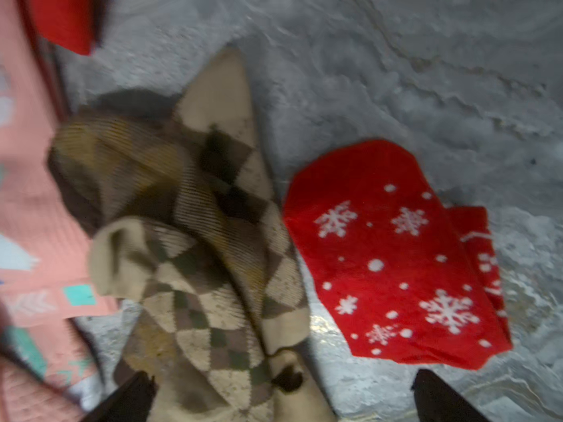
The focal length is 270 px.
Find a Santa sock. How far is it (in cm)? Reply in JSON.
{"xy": [400, 284], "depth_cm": 15.0}
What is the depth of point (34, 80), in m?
0.16
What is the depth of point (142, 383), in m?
0.09
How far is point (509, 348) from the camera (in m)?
0.13
